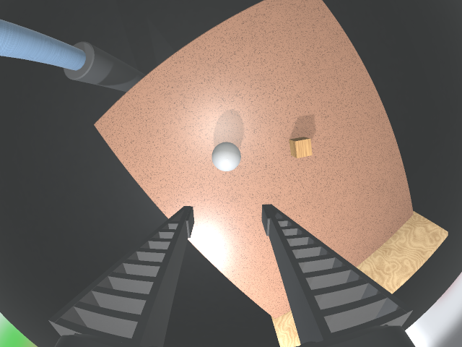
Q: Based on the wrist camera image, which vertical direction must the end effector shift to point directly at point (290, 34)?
Up.
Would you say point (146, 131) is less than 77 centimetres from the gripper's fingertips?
Yep.
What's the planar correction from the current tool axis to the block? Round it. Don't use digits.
Fifteen centimetres right, one centimetre up.
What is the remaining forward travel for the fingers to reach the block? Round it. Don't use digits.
Twenty-seven centimetres.
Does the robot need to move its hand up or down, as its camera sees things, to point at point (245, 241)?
Down.
